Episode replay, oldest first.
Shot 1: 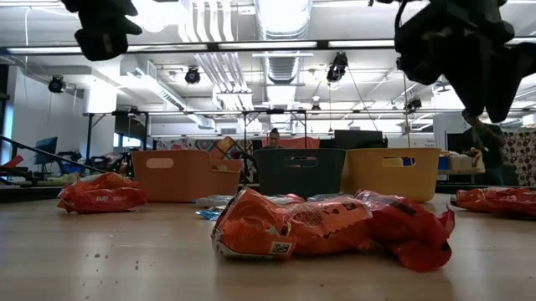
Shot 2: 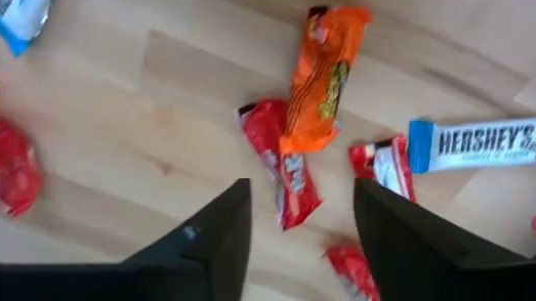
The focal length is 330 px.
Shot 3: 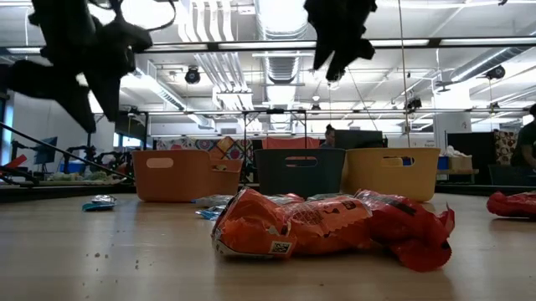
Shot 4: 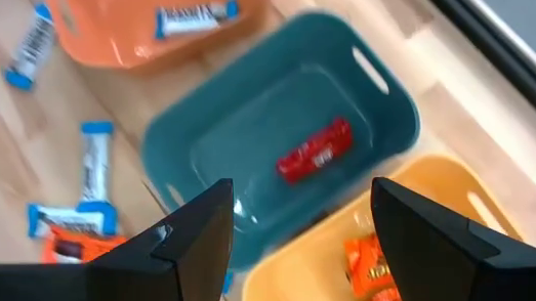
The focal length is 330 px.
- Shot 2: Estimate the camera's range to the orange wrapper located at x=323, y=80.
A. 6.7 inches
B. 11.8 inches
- A.
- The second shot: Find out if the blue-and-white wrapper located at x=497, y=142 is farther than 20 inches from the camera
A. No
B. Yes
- A.
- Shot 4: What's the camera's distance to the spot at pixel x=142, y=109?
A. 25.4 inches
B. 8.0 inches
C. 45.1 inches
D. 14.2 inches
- D.
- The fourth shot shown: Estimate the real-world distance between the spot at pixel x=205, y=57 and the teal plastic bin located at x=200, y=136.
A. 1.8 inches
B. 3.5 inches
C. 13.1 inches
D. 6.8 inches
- B.
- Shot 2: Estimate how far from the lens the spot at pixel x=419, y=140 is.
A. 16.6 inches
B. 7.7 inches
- B.
